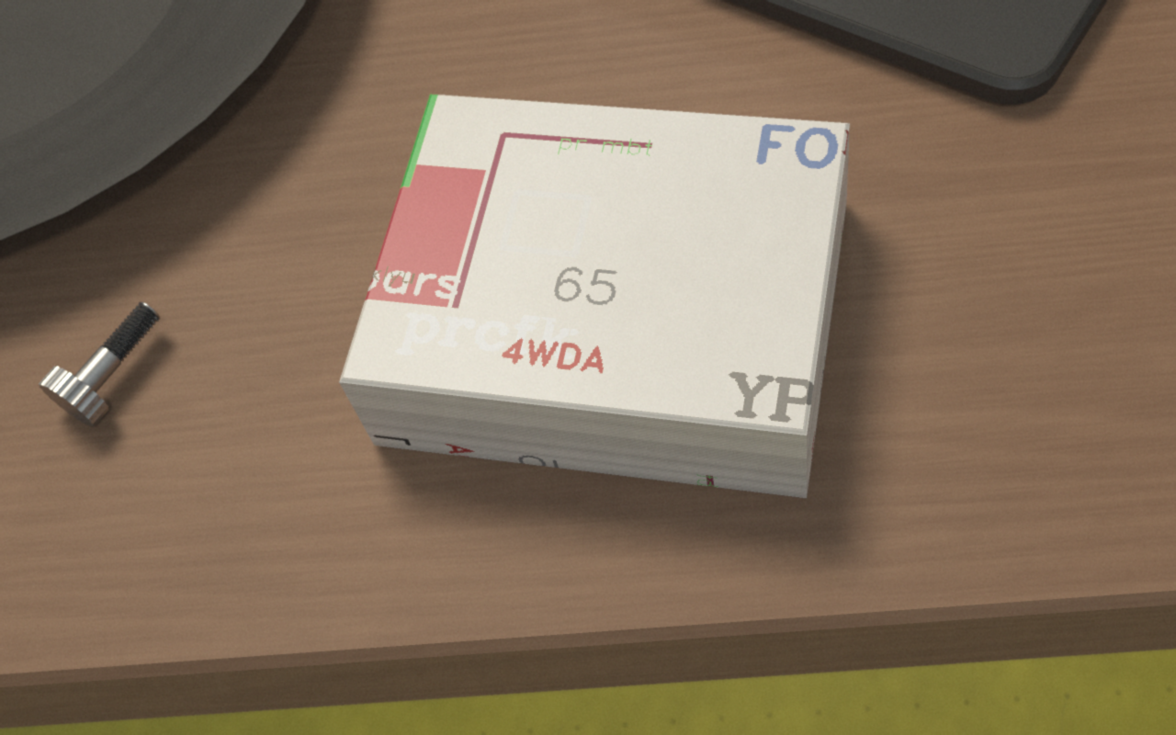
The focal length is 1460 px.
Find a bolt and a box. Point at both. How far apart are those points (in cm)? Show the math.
Bolt: pixel (97, 368), depth ≈ 31.3 cm
Box: pixel (607, 292), depth ≈ 28.4 cm
Offset across the image ≈ 11.0 cm
Depth offset = 31.3 − 28.4 = 2.9 cm
Straight-line distance = √(offset across the image² + depth offset²) = √(11.0² + 2.9²) = 11.4 cm
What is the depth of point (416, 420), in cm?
29.0
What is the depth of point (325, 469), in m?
0.304
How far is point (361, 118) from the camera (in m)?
0.352
